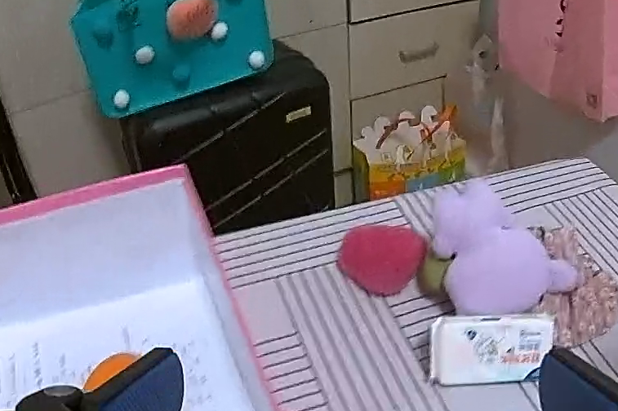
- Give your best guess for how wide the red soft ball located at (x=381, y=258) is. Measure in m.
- 0.061 meters.
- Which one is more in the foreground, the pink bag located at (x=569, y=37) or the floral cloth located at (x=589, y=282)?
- The floral cloth.
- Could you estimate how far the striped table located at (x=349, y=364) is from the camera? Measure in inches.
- 16.3 inches.
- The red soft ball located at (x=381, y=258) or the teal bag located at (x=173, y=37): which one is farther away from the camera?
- The teal bag.
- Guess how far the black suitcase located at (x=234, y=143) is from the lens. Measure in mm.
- 988 millimeters.
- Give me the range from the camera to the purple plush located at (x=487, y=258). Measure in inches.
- 16.2 inches.
